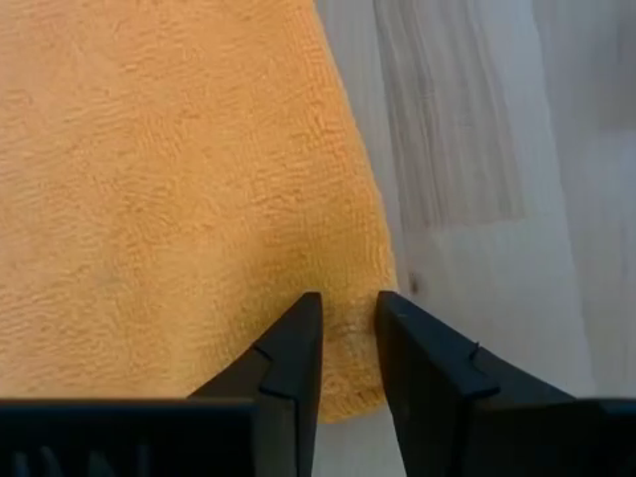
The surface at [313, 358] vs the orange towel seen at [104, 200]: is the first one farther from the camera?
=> no
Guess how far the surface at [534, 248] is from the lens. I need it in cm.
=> It's 11.9 centimetres away.
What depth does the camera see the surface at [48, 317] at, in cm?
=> That's 10.9 centimetres.
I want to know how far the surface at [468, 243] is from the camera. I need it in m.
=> Depth: 0.118 metres.
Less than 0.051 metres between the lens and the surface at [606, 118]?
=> no
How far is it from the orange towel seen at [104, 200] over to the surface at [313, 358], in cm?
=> 7.3 centimetres or so.
